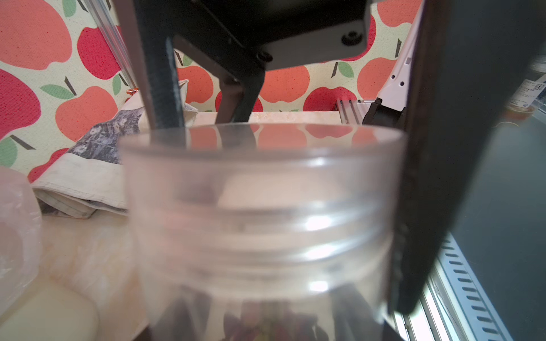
Okay, the spot at [60, 22] versus the spot at [435, 310]: which one's closer to the camera? spot at [435, 310]
Does the spot at [42, 33] lie beyond 30 centimeters of the camera? Yes
If you measured straight from the spot at [60, 22] to the spot at [101, 255] with a ruler, what would you get? Measure in centimeters. 57.8
what is distance of the spot at [409, 320] to the camera
Measure in centimeters. 25.0
How far does the camera sit from the spot at [101, 148]? Measure in centimeters. 43.3
What distance is the spot at [57, 297] from the camera at? Measure in centimeters. 21.5
Estimate depth: the spot at [101, 255]. Measure in centimeters. 34.0
